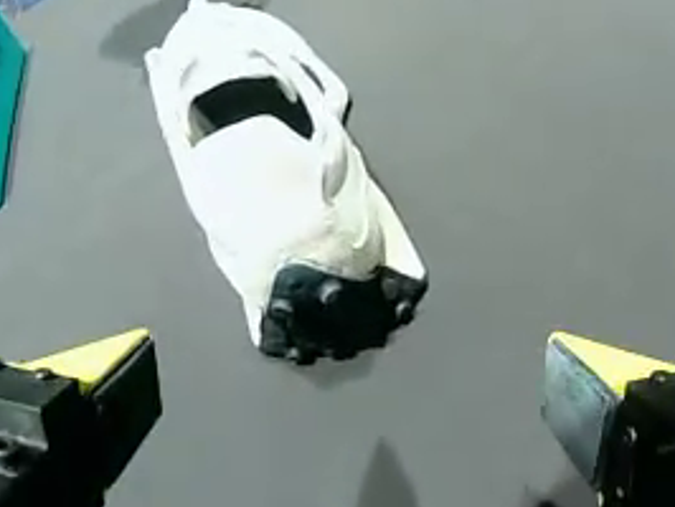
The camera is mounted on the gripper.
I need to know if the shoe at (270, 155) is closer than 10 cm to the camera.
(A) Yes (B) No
(B)
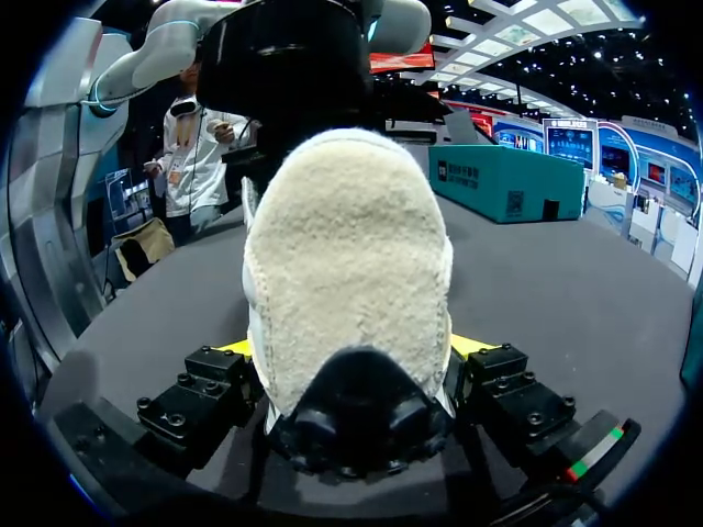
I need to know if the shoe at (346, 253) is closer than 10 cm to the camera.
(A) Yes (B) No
(A)
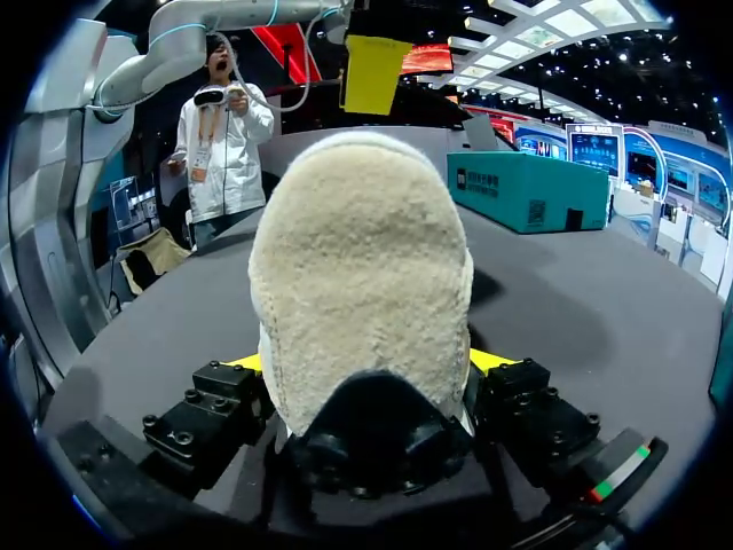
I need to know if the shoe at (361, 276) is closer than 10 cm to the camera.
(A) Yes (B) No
(A)
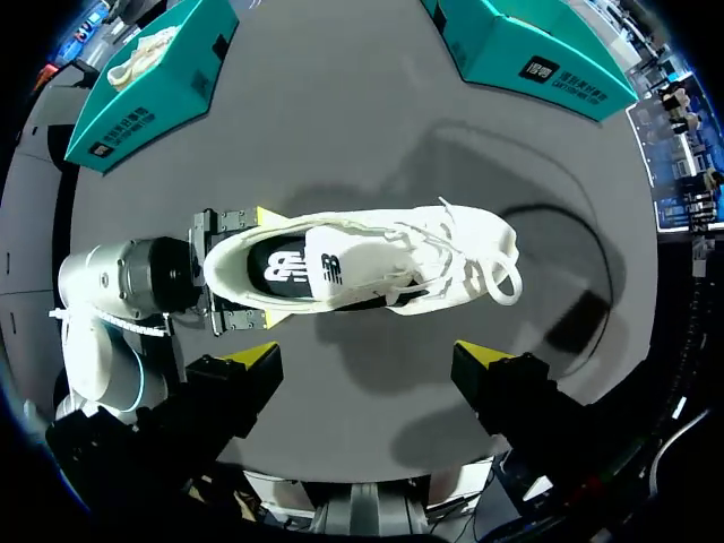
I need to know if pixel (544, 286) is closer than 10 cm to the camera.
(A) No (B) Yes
(A)
